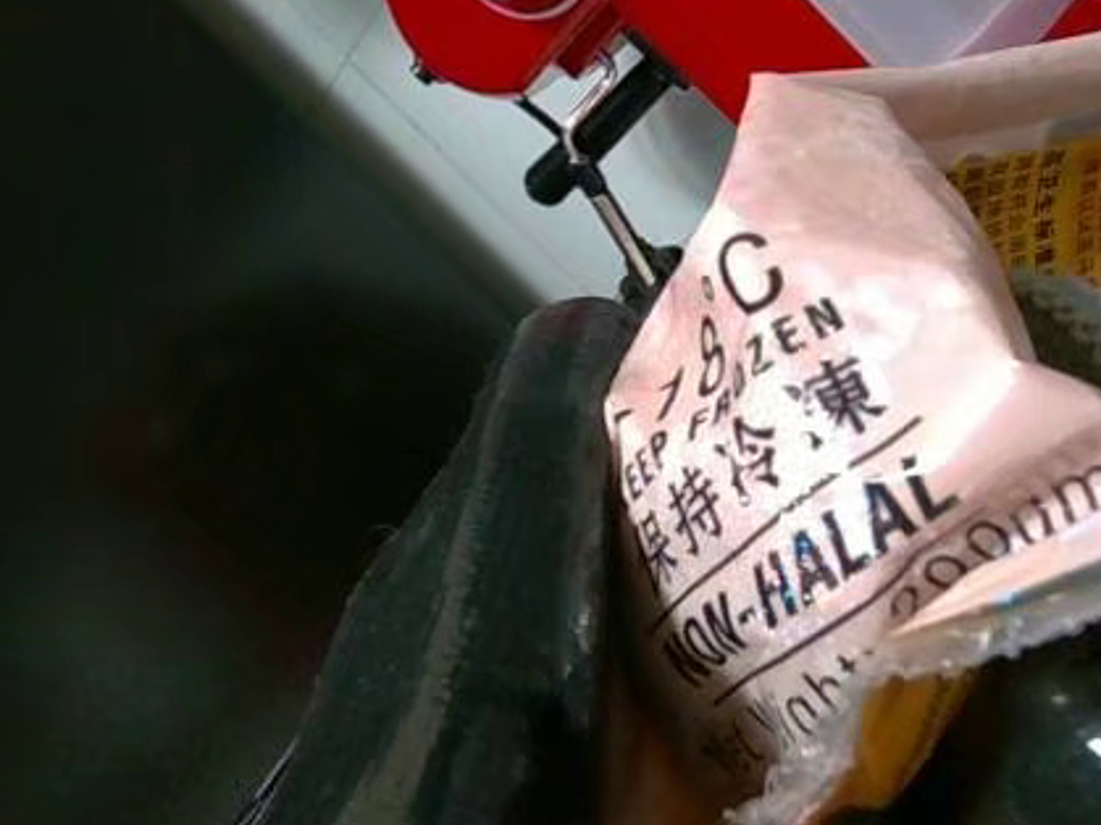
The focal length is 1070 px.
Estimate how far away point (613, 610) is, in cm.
6.4
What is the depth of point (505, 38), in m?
0.456
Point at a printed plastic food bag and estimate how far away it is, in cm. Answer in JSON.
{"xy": [871, 497], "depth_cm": 5.5}
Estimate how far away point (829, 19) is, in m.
0.405
